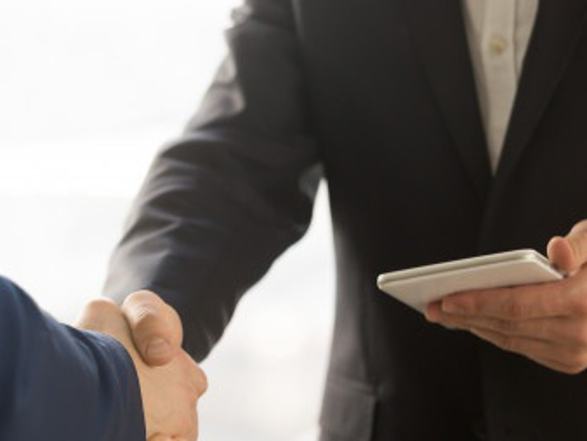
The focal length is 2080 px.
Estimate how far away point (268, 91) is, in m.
2.023
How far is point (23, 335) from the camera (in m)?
1.482
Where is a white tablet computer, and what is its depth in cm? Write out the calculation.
Position in the image: (468, 276)
Endpoints: (381, 289), (551, 264)
Size in pixels = √((551 − 381)² + (289 − 264)²) = 172 px
Real size ≈ 13.5 cm
Depth = focal length × real size / size in pixels = 2080 × 13.5 / 172 = 163.3 cm
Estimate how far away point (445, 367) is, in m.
1.912
